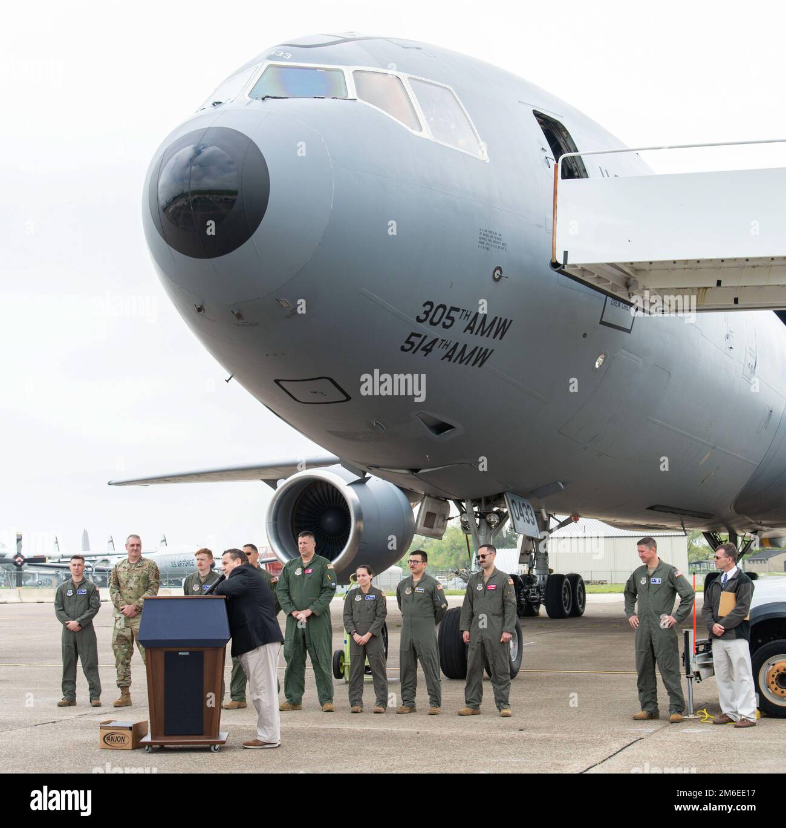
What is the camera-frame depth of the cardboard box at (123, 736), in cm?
657.8
